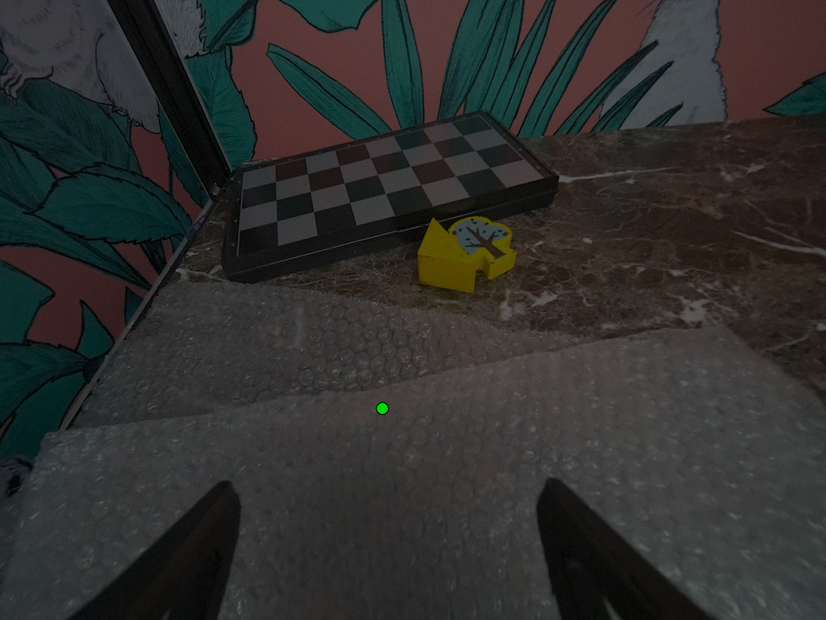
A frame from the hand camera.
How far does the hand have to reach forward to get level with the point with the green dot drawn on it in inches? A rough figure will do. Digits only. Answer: 3
